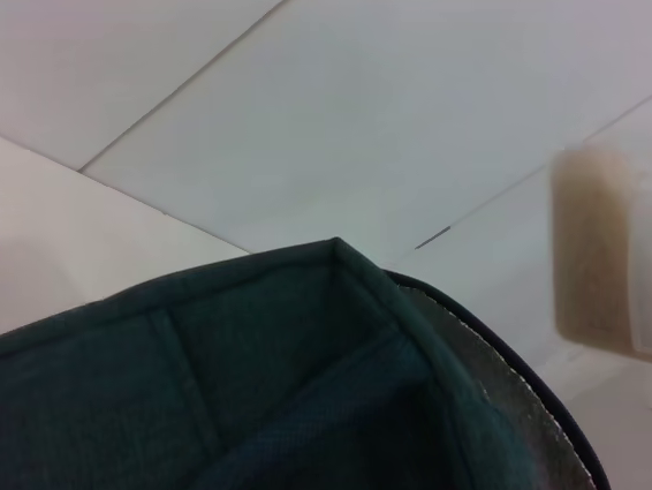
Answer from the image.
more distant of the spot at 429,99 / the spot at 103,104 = spot at 429,99
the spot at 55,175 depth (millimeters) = 471
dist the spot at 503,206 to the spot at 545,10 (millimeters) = 253
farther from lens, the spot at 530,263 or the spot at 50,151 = spot at 530,263
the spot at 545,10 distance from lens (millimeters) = 514
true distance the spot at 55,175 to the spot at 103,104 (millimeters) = 62
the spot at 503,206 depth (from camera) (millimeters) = 729
